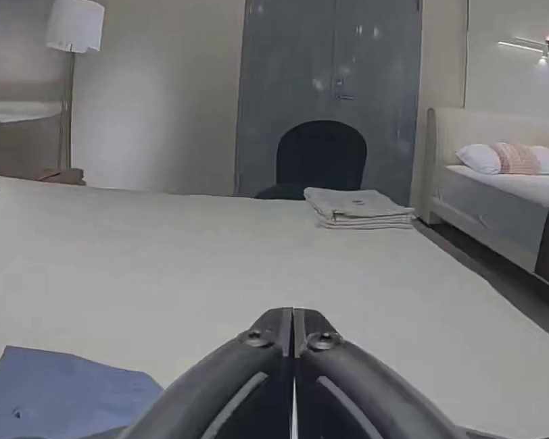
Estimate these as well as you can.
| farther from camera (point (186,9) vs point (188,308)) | Point (186,9). |
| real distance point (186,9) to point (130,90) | 0.77 metres. |
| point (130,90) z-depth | 2.74 metres. |
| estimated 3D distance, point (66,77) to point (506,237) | 3.25 metres. |
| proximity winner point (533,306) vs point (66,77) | Point (533,306). |
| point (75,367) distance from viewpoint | 0.43 metres. |
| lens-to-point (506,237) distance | 1.88 metres. |
